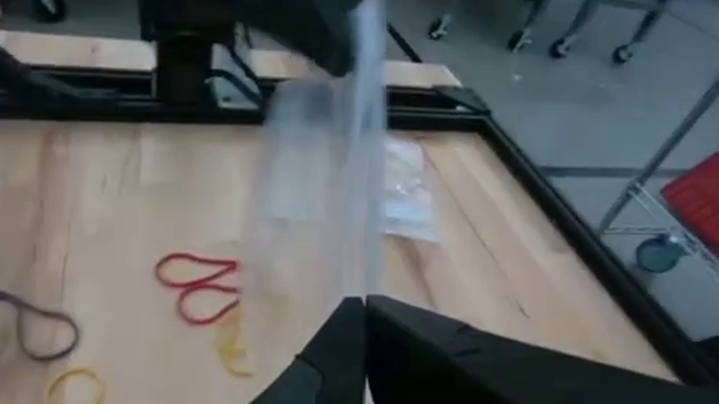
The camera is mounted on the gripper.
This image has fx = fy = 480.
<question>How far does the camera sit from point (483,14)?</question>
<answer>3.62 m.</answer>
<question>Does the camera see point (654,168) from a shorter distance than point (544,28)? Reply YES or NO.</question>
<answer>YES.</answer>
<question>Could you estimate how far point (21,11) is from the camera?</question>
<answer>2.02 m.</answer>
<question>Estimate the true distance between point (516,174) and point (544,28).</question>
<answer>3.22 m.</answer>
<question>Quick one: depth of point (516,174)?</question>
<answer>0.58 m.</answer>
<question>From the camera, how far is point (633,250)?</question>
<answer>1.75 m.</answer>
